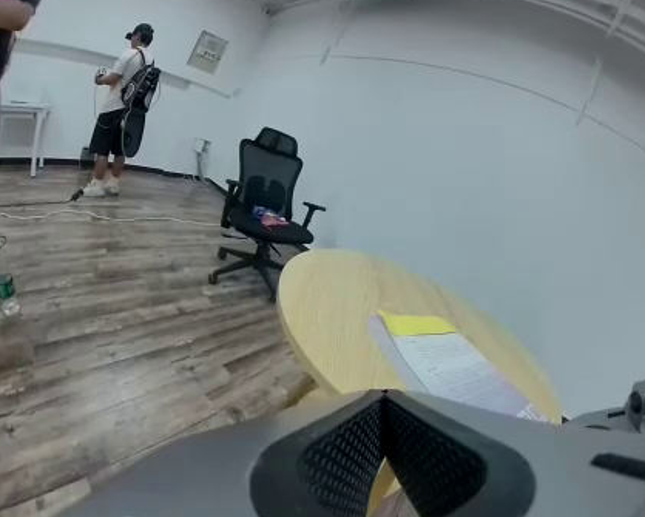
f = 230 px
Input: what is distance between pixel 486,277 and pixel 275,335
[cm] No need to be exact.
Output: 150
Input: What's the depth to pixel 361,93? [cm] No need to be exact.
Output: 207
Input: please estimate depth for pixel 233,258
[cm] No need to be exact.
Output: 194
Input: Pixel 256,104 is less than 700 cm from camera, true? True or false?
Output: True.
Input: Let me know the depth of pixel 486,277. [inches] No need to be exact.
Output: 56
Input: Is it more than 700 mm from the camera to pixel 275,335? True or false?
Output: True.
